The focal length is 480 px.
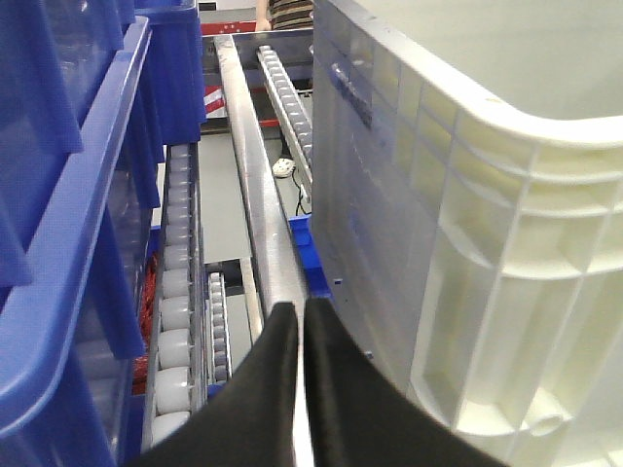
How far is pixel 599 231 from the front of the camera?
166 millimetres

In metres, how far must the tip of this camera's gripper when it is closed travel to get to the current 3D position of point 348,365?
0.035

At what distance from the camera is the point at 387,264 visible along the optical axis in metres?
0.280

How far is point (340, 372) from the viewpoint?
0.084 m

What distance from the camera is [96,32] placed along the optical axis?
35.4 cm

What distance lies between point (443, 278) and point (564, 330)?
0.162ft

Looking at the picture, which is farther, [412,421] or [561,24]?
[561,24]

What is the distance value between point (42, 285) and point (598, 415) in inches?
10.03

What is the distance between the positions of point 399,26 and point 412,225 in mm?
203

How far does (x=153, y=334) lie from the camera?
0.370 m

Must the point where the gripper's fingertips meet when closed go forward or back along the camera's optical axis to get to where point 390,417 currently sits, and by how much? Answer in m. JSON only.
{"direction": "back", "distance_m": 0.049}

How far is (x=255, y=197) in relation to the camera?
49.8 cm

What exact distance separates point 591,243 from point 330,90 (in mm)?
218

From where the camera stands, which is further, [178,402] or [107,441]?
[178,402]

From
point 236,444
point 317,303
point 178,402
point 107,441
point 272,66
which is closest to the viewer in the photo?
point 236,444

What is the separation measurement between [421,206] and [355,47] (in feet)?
0.348

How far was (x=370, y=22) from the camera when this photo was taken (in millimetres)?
261

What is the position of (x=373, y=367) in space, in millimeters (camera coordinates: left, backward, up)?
(-13, -85, -27)

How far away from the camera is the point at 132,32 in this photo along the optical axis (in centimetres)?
44.5

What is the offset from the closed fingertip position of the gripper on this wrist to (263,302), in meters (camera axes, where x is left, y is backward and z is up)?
(0.030, -0.252, -0.040)

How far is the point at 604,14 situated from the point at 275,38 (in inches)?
28.59

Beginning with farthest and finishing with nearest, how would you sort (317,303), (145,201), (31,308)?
(145,201)
(31,308)
(317,303)

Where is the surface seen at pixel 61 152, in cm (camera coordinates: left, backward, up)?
(11.6, -23.4, 2.9)

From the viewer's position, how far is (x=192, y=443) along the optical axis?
0.209 feet

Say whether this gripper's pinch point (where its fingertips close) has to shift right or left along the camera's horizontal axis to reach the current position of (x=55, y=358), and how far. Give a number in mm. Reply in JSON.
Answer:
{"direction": "left", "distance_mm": 77}

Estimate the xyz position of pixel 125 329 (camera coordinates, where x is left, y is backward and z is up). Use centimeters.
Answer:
(11.3, -31.0, -7.5)

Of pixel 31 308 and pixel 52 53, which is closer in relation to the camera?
pixel 31 308
